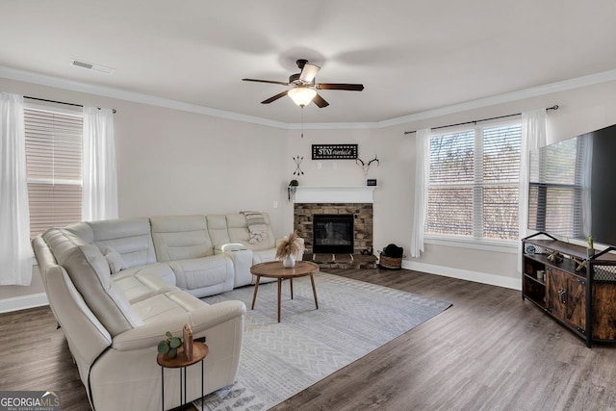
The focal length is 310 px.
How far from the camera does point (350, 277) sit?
499cm

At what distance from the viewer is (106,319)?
1.64 m

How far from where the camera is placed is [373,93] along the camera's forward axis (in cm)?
427

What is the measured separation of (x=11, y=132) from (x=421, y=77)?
15.4ft

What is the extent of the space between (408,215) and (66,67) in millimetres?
5185

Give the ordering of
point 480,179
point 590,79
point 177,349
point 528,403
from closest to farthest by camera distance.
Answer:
point 177,349 → point 528,403 → point 590,79 → point 480,179

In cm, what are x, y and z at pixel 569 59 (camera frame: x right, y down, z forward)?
(267, -149, 319)

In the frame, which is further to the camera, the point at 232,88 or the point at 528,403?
the point at 232,88

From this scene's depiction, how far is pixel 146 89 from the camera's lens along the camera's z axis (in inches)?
165

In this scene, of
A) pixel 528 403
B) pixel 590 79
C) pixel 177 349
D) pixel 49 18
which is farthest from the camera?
pixel 590 79

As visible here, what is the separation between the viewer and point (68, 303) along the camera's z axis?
1524 mm

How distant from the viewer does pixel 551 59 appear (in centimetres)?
319

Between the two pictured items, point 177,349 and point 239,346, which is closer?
point 177,349

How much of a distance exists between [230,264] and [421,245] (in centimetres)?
313

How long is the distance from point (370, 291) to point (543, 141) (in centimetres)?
293

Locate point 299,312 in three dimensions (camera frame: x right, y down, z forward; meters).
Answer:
(-0.09, 1.20, 3.50)

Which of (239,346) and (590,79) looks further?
(590,79)

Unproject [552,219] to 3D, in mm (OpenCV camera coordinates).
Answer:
(2738, 161, 3494)

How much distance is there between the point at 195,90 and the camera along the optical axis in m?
4.22

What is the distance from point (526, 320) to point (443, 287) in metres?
1.23

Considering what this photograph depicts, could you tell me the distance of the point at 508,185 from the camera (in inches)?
175

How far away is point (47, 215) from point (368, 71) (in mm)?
4192

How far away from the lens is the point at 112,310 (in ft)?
5.40
